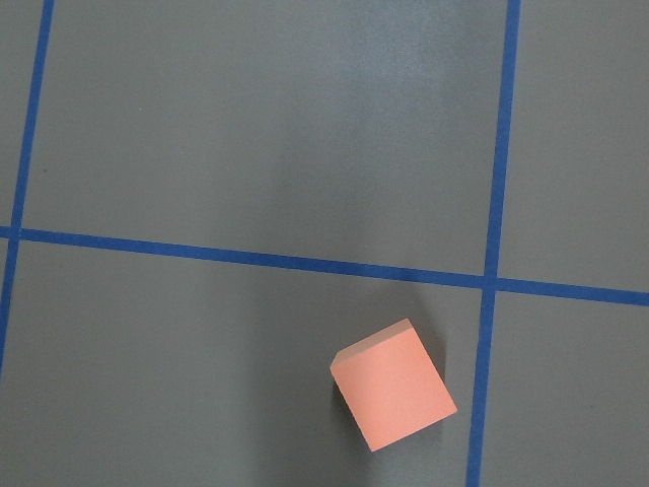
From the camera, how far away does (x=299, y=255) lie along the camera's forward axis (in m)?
0.377

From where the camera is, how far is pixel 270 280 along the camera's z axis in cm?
37.8

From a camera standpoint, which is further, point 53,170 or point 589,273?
point 53,170

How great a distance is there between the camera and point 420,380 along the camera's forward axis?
11.90 inches

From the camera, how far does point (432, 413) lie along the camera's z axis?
0.300m

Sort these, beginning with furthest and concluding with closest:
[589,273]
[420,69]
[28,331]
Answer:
1. [28,331]
2. [420,69]
3. [589,273]

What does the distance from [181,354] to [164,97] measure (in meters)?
0.216

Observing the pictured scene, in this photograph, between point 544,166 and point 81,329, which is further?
point 81,329

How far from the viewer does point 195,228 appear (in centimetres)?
38.8

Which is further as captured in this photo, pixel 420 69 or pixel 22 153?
pixel 22 153

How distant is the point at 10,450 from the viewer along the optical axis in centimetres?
39.5

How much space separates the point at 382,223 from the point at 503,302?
0.361 feet

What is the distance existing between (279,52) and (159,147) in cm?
12.8

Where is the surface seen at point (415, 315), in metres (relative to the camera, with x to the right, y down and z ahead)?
(0.070, 0.057, 0.364)

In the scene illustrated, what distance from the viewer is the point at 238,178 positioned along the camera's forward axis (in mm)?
386

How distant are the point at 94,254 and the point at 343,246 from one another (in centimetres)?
21.1

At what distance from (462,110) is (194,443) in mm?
343

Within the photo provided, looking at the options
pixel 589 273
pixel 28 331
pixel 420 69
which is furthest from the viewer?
pixel 28 331

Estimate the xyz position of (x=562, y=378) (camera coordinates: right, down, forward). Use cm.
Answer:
(17.8, 10.3, 35.0)

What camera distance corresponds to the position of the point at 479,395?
356mm

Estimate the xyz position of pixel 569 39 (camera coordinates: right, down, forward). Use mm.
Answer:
(190, -157, 362)

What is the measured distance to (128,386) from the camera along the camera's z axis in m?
0.387

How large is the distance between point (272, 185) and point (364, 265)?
9.9 centimetres
